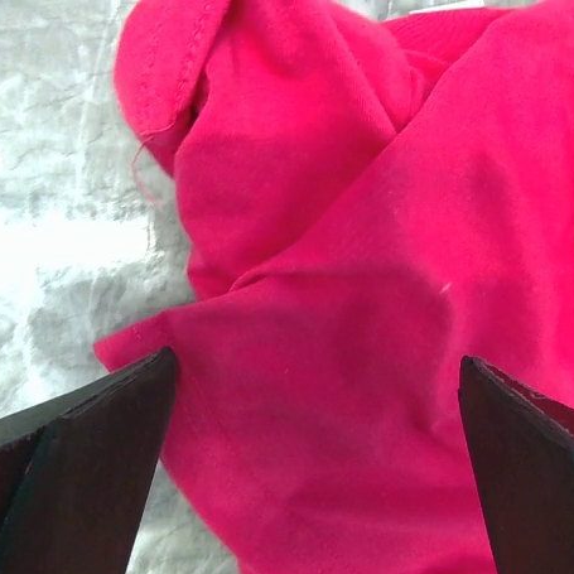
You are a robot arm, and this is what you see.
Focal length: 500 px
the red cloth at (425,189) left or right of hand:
Right
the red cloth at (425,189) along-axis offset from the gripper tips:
3.6 centimeters
